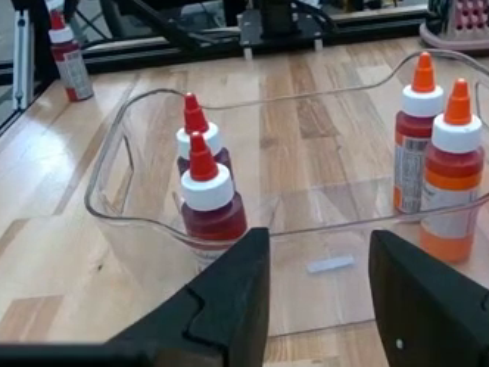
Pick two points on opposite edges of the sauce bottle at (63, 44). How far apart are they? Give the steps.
Real size ≈ 11.7 cm
Edge pixels: (53, 13), (82, 99)
Size in the image = √((82 - 53)² + (99 - 13)²) = 91 px
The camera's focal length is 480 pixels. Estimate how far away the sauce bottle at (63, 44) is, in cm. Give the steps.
Depth = focal length × real size / size in the image = 480 × 11.7 / 91 = 61.7 cm
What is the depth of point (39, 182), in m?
0.479
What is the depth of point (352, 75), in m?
0.630
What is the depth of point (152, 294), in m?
0.321
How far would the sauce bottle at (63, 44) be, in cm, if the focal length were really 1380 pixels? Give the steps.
Depth = focal length × real size / size in the image = 1380 × 11.7 / 91 = 177.4 cm
